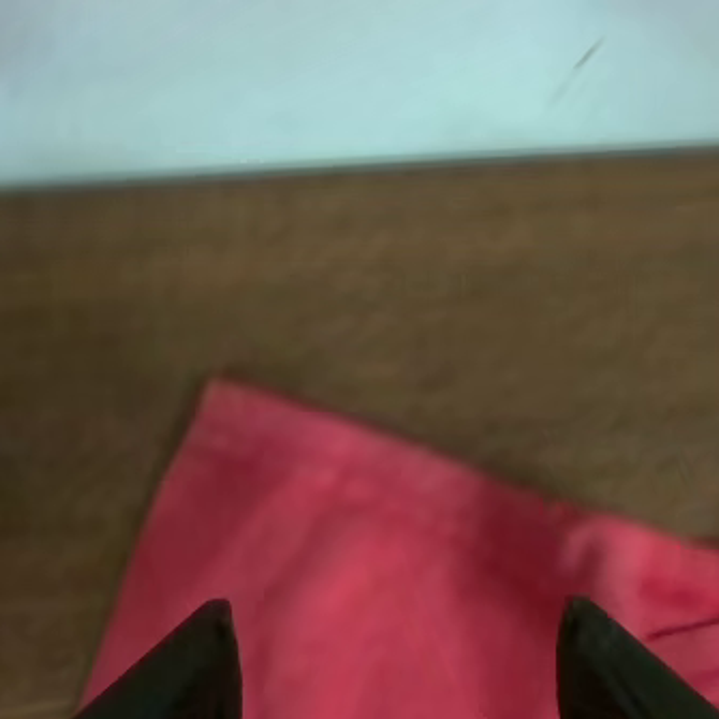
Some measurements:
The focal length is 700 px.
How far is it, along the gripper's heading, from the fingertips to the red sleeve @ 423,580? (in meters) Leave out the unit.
0.045
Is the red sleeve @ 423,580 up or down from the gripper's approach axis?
down
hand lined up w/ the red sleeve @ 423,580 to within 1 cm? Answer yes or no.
no
